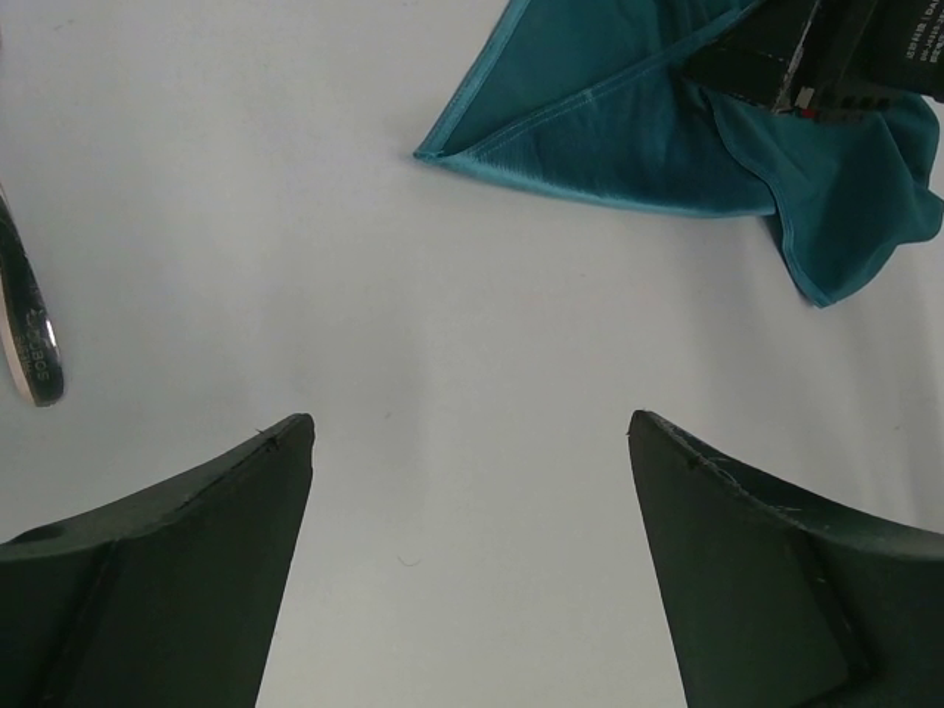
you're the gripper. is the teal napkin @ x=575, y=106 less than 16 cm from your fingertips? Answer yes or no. No
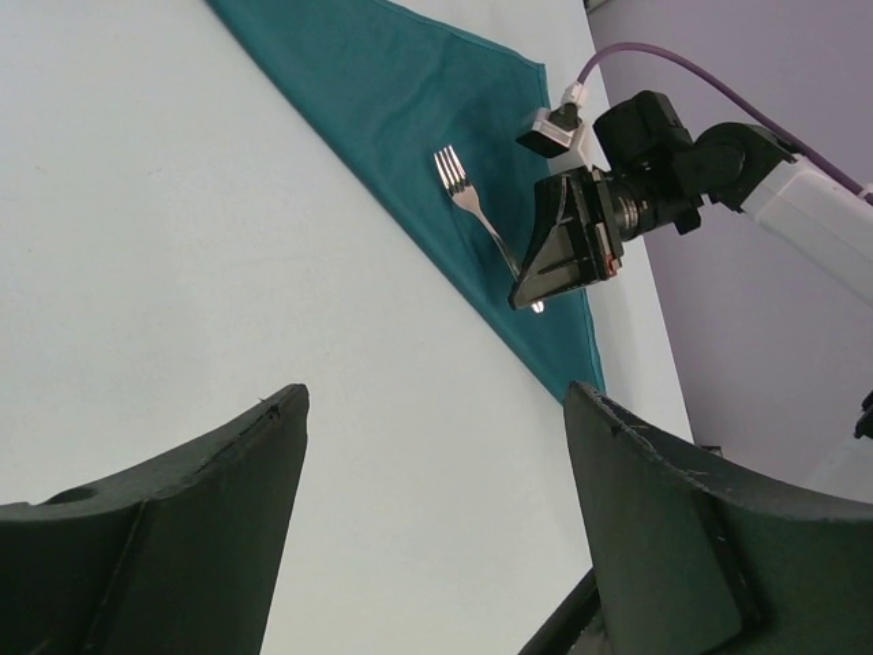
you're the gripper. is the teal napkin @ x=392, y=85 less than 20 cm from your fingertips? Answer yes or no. No
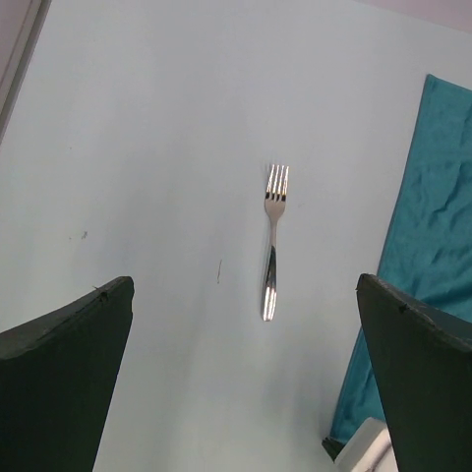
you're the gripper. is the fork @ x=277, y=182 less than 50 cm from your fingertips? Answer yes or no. Yes
